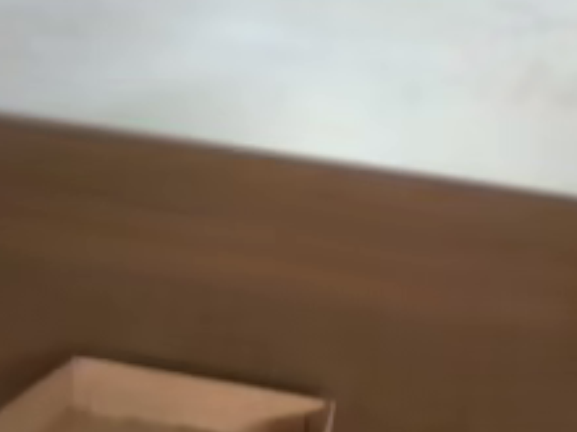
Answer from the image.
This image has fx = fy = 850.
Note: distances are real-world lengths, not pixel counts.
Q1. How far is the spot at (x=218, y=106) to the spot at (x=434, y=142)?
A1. ~19.7 cm

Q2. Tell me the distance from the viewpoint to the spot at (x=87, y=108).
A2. ~84.3 cm

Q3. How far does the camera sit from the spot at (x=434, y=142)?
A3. ~76.5 cm

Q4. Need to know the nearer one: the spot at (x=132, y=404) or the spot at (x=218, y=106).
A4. The spot at (x=132, y=404)

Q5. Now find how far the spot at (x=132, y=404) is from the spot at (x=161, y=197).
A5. ~21.7 cm

